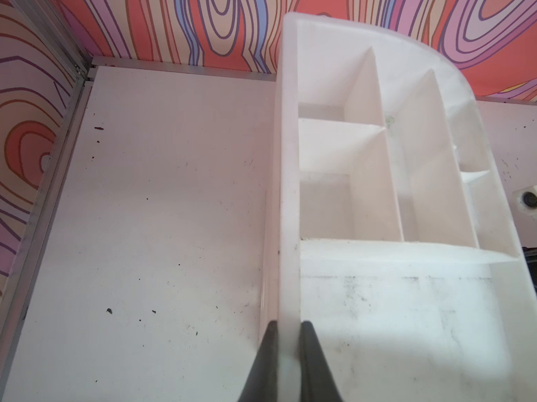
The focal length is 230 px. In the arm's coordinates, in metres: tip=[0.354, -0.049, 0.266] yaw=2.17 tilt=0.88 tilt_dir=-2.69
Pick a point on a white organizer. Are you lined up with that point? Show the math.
White organizer: at (286, 179)
Spot straight below the gripper: (288, 335)
Gap right in the picture ≈ -0.003 m
Gap up in the picture ≈ 0.060 m
Picture right, in the arm's axes = (cos(yaw), sin(yaw)) = (cos(2.17), sin(2.17)) = (-0.564, 0.826)
Picture up, in the arm's axes = (-sin(yaw), cos(yaw)) = (-0.826, -0.564)
Move = gap right · picture right + gap up · picture up = -0.003 · (-0.564, 0.826) + 0.060 · (-0.826, -0.564) = (-0.048, -0.036) m
Goal = tip + move = (0.354, -0.049) + (-0.048, -0.036) = (0.306, -0.085) m
Distance to move = √((-0.048)² + (-0.036)²) = 0.060 m
Lined up (within 0.02 m)? 0.060 ≥ 0.02, so no
